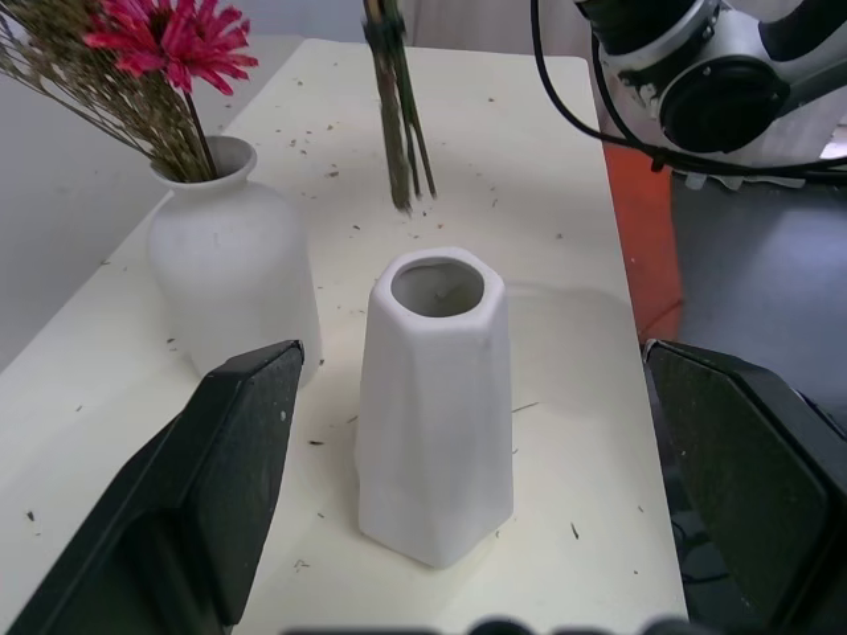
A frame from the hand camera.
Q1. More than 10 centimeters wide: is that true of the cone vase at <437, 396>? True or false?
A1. false

